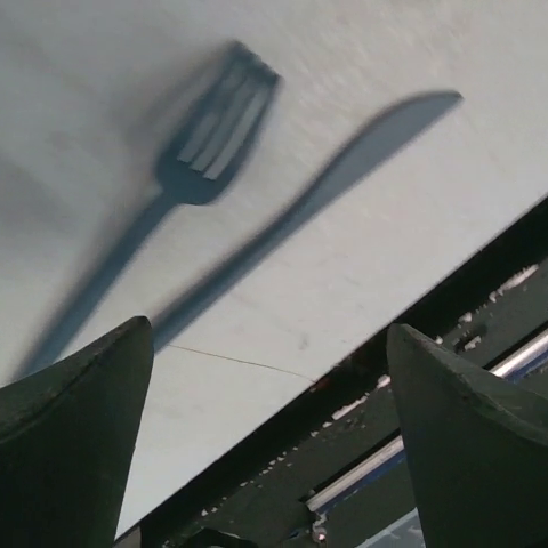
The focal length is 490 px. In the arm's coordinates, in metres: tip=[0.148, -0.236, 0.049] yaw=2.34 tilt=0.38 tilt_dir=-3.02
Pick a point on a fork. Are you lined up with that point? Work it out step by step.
Fork: pixel (204, 154)
Where the gripper would land: (242, 264)
Gap right in the image: about -0.011 m
Gap up in the image: about 0.045 m
Image right, in the arm's axes = (cos(yaw), sin(yaw)) = (cos(2.34), sin(2.34)) = (-0.696, 0.718)
Image up, in the arm's axes = (-sin(yaw), cos(yaw)) = (-0.718, -0.696)
Move = gap right * image right + gap up * image up = -0.011 * (-0.696, 0.718) + 0.045 * (-0.718, -0.696) = (-0.025, -0.039) m
New position = tip + move = (0.148, -0.236) + (-0.025, -0.039) = (0.123, -0.275) m
Distance to move = sqrt((-0.025)^2 + (-0.039)^2) = 0.046 m
Lined up (within 0.02 m)? 0.046 >= 0.02, so no
